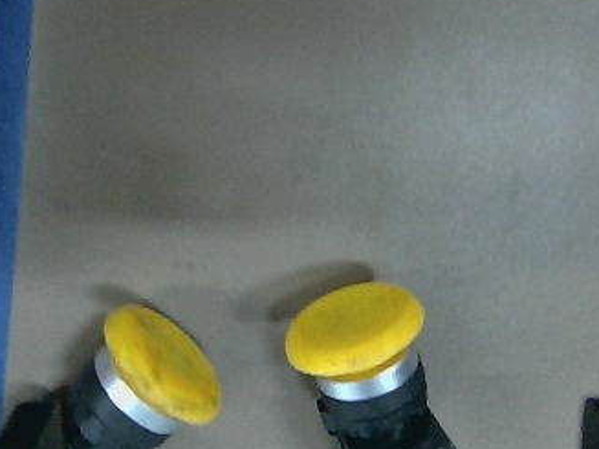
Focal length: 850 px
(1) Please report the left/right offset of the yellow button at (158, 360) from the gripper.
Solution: Left: 1.5 inches
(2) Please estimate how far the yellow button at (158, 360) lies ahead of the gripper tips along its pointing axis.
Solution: About 2.1 inches
